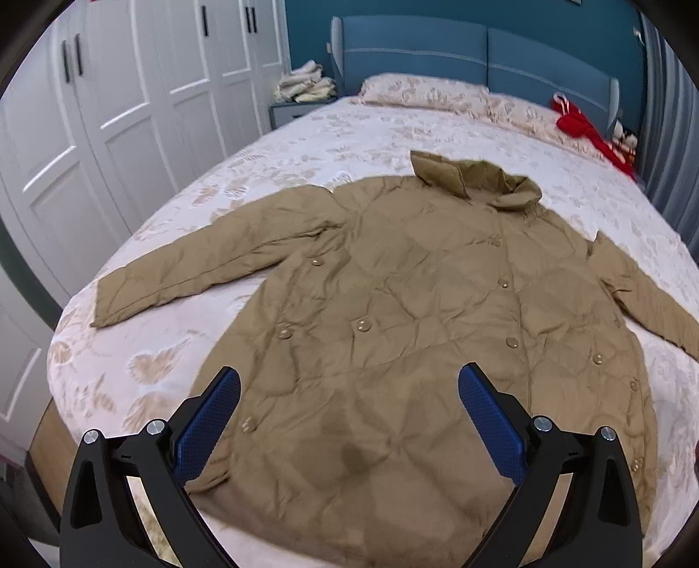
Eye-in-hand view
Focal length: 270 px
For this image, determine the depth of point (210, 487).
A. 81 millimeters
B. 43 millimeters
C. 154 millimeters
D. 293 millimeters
C. 154 millimeters
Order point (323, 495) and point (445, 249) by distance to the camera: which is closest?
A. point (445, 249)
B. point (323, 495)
B. point (323, 495)
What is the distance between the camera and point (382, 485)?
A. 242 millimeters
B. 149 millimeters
B. 149 millimeters
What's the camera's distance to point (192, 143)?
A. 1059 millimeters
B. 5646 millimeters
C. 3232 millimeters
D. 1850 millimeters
A. 1059 millimeters
